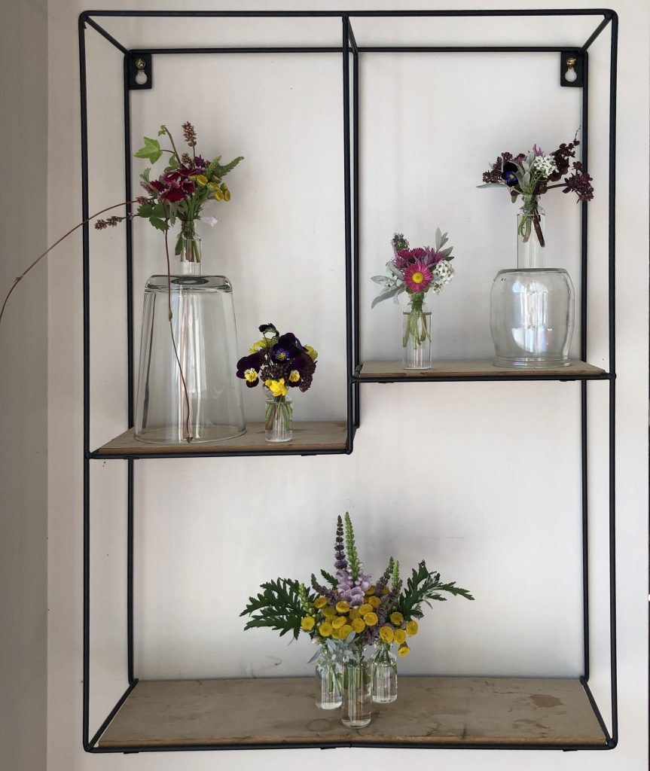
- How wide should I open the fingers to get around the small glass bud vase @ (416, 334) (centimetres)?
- 2.6 centimetres.
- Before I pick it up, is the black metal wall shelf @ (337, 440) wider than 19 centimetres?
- Yes.
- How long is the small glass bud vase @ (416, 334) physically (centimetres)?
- 6.6 centimetres.
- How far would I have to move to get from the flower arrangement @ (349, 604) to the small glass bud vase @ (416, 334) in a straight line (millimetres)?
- 245 millimetres.
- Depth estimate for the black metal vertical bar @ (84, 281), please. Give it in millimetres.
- 935 millimetres.
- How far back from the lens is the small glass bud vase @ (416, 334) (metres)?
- 0.971 metres.
